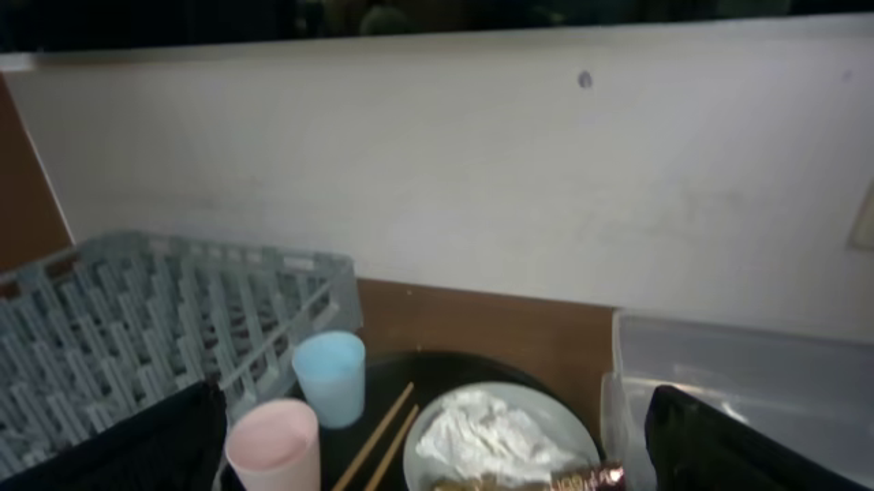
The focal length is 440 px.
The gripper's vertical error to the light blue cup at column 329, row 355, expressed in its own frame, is 9.6 inches down.
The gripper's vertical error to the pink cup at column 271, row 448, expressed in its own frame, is 10.2 inches down.
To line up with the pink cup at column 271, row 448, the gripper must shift left.
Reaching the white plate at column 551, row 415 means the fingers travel 4.9 inches right, 11.5 inches down and 11.2 inches forward.
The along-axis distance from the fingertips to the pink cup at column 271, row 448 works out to 8.3 inches.
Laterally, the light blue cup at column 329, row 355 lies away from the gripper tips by 4.6 inches left.
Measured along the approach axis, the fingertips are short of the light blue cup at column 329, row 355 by 12.7 inches.
